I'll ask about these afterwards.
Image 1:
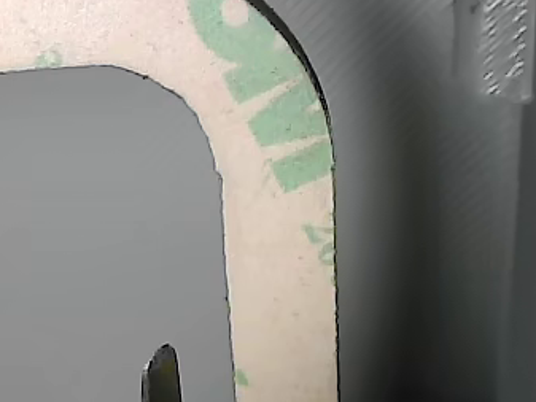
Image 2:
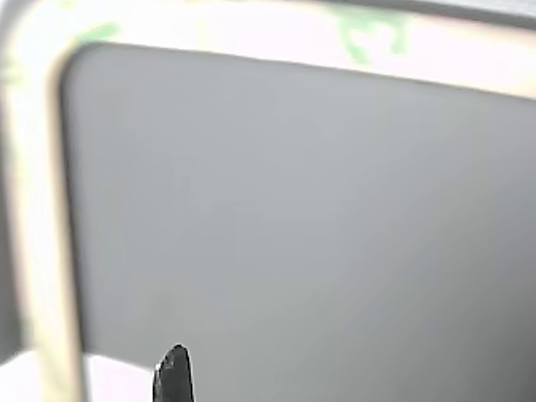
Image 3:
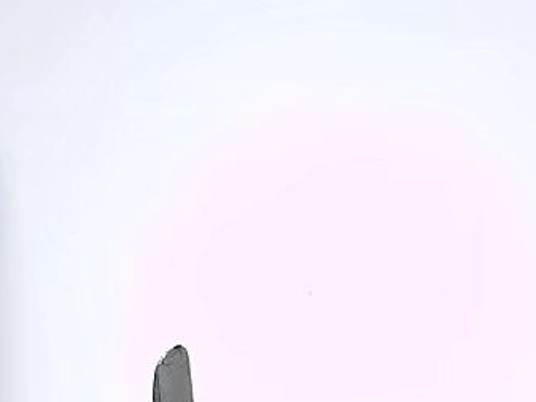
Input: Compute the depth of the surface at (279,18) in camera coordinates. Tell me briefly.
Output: The depth is 0.365 m.
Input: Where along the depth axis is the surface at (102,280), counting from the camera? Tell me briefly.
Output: It's 0.325 m away.
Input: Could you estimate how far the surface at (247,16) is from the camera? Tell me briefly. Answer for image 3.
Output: I'd say 0.366 m.
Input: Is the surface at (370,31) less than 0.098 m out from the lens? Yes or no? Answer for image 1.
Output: No.
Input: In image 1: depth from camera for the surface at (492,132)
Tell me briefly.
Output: 0.141 m or so.
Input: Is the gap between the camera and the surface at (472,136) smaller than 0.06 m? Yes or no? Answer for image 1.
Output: No.
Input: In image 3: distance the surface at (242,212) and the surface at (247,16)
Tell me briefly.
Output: Roughly 0.074 m in a straight line.
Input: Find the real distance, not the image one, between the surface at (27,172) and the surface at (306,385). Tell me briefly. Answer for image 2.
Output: I'd say 0.068 m.
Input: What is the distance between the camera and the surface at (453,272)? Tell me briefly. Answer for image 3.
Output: 0.318 m.
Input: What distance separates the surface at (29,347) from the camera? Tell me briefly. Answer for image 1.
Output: Roughly 0.170 m.
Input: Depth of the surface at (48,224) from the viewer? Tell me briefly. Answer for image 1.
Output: 0.160 m or so.
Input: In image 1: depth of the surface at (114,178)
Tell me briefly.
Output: Its depth is about 0.155 m.
